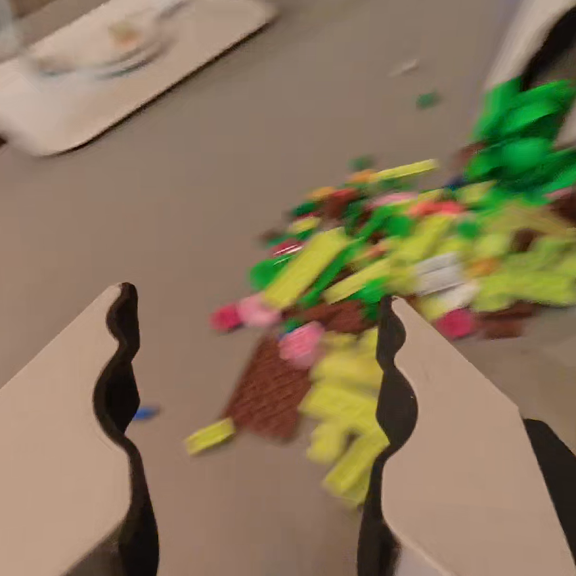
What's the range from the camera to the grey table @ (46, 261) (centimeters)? 31.2 cm.
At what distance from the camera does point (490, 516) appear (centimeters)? 7.1 cm.
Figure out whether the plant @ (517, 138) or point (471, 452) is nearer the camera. Point (471, 452).
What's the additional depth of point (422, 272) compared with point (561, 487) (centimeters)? 17.3 cm.
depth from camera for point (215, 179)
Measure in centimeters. 33.9 cm.
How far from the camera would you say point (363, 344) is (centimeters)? 24.4 cm.
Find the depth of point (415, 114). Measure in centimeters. 35.3 cm.
